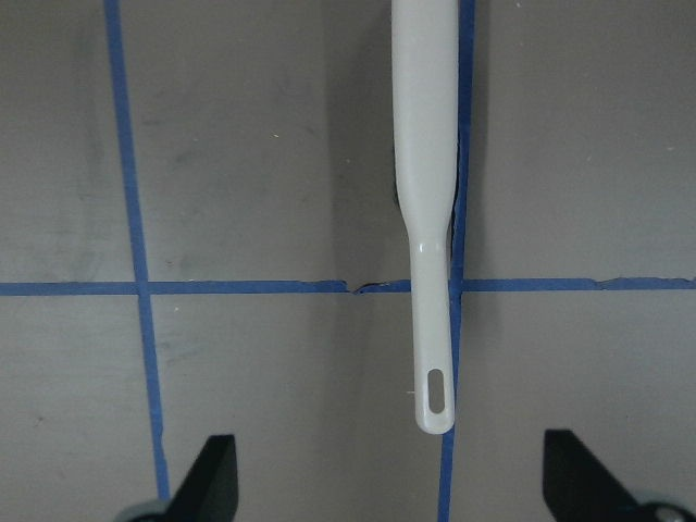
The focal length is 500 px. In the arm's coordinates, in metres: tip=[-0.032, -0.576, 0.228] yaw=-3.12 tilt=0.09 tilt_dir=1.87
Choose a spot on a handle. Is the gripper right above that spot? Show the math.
Handle: at (424, 24)
Going straight down, the gripper lands at: (359, 284)
Error right in the picture ≈ 0.038 m
Error up in the picture ≈ 0.169 m
Picture right, in the arm's axes = (cos(yaw), sin(yaw)) = (cos(-3.12), sin(-3.12)) = (-1.000, -0.022)
Picture up, in the arm's axes = (-sin(yaw), cos(yaw)) = (0.022, -1.000)
Move = error right × picture right + error up × picture up = 0.038 × (-1.000, -0.022) + 0.169 × (0.022, -1.000) = (-0.034, -0.170) m
Target = tip + move = (-0.032, -0.576) + (-0.034, -0.170) = (-0.066, -0.746) m
Length of the move = √((-0.034)² + (-0.170)²) = 0.173 m
Lined up (within 0.02 m)? 0.173 ≥ 0.02, so no
